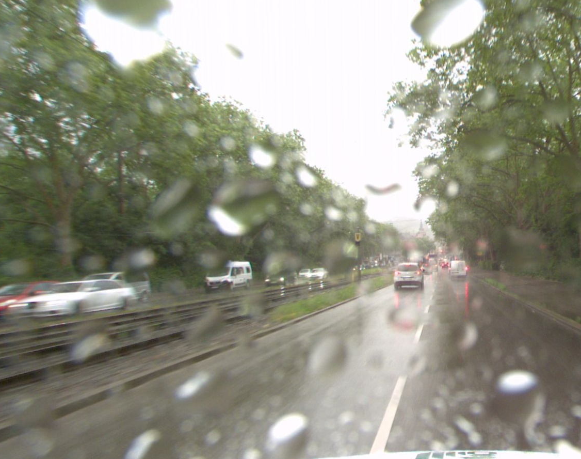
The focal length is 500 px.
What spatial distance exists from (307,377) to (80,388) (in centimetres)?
269

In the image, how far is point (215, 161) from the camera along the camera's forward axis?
5661cm

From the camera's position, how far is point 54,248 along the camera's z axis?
4243 centimetres

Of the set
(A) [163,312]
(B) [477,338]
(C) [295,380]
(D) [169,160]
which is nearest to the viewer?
(C) [295,380]

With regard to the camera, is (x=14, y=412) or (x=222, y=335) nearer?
(x=14, y=412)

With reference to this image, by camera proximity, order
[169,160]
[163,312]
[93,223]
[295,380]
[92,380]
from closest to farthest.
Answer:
[295,380]
[92,380]
[163,312]
[169,160]
[93,223]

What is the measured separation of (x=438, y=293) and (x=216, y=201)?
40777mm

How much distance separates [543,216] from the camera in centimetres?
3219

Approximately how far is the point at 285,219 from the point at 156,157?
40.5 metres

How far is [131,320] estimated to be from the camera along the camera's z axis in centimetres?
1627

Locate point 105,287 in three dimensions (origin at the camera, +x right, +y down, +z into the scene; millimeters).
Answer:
(-6804, 2361, 22936)

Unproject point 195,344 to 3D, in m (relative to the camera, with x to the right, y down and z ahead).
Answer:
(-1.70, 2.24, 10.73)

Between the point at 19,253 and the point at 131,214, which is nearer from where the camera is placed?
the point at 19,253

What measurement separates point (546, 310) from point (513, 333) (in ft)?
14.7

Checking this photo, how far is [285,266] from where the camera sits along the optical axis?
8368 cm

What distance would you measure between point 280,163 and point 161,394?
57091 millimetres

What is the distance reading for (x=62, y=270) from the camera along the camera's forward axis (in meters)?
37.7

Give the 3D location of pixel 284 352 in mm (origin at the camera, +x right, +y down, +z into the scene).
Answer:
(-41, 2090, 8973)

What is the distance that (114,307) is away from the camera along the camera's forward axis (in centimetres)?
2338

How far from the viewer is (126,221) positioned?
42.1 m

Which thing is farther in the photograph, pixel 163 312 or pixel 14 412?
pixel 163 312

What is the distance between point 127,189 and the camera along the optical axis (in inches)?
1789

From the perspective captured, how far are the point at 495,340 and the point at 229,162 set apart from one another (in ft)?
140
